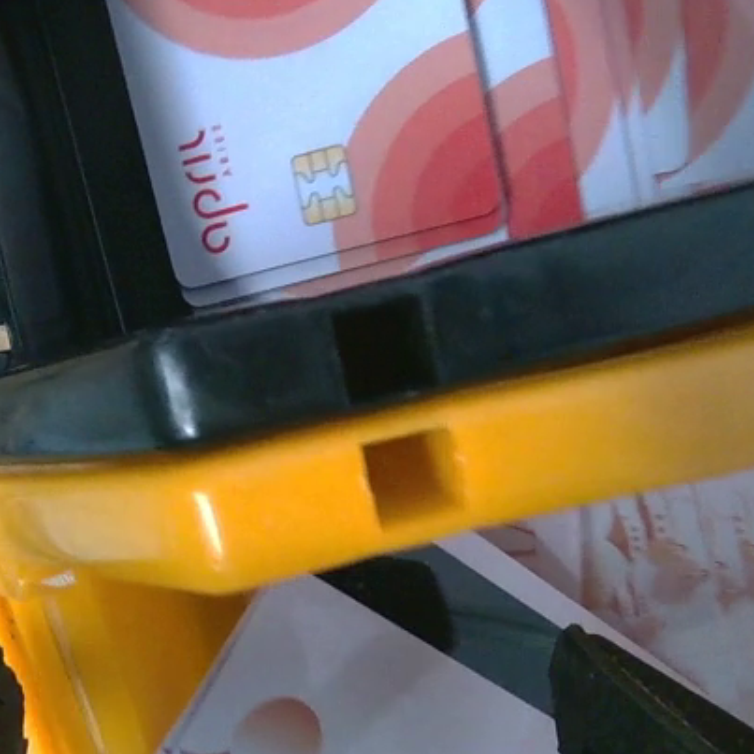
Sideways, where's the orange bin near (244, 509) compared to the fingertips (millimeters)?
Left by 3mm
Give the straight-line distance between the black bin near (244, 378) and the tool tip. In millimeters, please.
About 56mm
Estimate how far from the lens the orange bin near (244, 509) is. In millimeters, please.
About 54mm
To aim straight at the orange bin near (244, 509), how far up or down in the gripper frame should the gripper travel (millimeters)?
Up by 43mm
